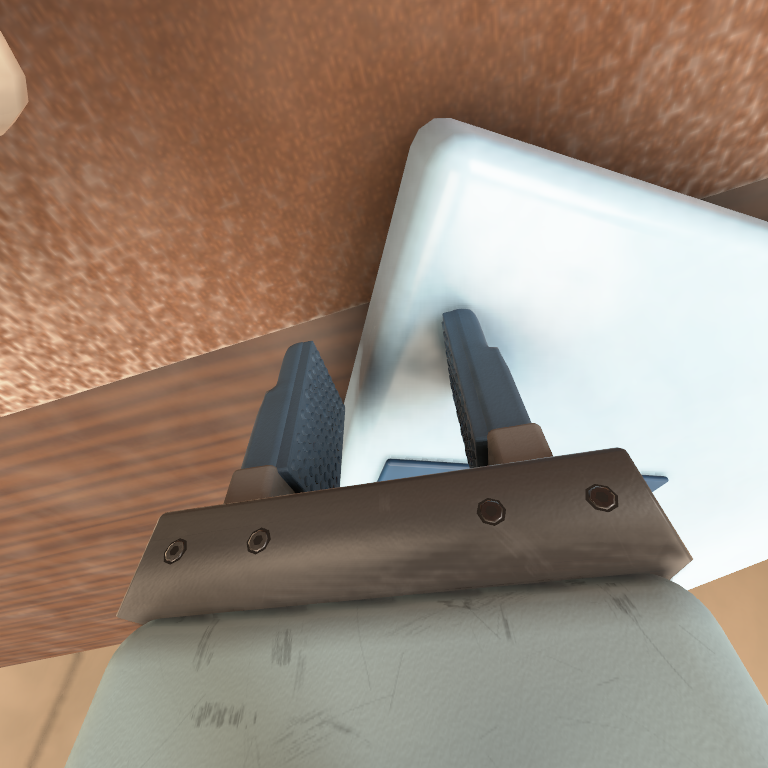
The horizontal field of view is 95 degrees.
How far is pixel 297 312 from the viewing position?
0.528 ft

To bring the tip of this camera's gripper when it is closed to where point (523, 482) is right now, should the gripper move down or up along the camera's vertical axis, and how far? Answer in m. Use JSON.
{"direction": "down", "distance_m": 0.024}

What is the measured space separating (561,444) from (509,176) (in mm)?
136

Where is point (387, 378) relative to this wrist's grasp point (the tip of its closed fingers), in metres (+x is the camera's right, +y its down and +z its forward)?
(0.000, 0.005, 0.003)

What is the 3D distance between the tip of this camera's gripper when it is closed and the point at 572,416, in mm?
95

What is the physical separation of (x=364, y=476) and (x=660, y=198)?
0.520 feet

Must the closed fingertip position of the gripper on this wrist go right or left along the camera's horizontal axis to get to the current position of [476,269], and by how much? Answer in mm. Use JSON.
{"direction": "right", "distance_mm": 27}

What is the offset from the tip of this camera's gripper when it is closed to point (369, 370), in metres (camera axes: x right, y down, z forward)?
(-0.007, 0.001, 0.007)

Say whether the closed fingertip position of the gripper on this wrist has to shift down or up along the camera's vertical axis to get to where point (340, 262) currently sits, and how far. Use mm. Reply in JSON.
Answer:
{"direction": "up", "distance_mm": 44}

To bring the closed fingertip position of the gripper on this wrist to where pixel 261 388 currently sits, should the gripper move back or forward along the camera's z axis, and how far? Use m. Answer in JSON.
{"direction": "forward", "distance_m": 0.071}

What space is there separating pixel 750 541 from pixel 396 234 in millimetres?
448

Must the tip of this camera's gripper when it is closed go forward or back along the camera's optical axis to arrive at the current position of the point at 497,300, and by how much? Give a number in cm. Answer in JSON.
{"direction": "back", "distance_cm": 1.7}

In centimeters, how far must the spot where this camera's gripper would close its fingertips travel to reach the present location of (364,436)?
4.3

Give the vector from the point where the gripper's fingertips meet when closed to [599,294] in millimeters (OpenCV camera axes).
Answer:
(71, -23, -15)

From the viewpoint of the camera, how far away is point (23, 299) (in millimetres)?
145

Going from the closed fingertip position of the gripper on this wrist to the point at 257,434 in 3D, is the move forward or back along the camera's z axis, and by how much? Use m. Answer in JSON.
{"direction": "back", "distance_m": 0.037}

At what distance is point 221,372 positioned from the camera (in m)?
0.192

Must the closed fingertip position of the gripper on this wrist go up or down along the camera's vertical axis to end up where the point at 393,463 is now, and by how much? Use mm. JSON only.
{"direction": "down", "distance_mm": 46}

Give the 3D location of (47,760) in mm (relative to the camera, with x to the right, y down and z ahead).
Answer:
(-1621, 1814, 1671)

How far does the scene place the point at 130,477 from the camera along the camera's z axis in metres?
0.249
